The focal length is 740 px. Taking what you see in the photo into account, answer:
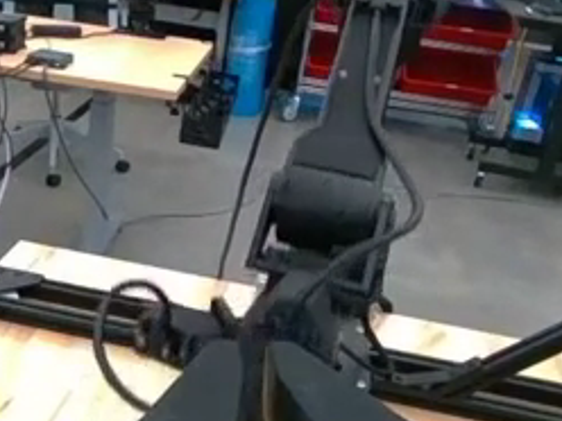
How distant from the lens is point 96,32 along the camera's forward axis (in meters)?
2.58

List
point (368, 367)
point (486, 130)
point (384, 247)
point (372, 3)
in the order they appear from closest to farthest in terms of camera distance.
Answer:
1. point (384, 247)
2. point (372, 3)
3. point (368, 367)
4. point (486, 130)

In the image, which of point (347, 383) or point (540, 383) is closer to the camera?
point (347, 383)

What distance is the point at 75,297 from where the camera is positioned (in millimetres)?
829

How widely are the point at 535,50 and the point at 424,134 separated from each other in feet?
2.76

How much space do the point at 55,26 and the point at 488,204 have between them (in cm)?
237.2

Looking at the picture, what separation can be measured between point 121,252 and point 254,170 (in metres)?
1.21

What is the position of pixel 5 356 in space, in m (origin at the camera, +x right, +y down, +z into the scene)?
(-0.286, 0.151, 0.726)

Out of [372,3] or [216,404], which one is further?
[372,3]

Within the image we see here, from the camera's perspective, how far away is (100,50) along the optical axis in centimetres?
235.0

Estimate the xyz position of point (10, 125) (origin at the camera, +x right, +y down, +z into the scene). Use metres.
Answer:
(-1.346, -0.423, 3.527)

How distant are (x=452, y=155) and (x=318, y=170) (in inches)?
165.93

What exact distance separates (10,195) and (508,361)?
2.71 m

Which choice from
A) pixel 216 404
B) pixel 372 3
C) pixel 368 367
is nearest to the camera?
pixel 216 404

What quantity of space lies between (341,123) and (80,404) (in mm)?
382

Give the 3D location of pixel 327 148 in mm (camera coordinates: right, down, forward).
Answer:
(28, -40, 488)

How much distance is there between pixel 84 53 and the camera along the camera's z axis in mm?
2318

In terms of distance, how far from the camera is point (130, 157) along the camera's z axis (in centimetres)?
371.4

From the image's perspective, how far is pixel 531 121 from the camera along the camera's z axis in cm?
444.0

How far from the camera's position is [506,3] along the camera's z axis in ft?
14.21

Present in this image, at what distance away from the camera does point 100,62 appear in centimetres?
223.0

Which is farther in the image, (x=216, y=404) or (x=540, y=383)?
(x=540, y=383)

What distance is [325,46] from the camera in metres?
4.72
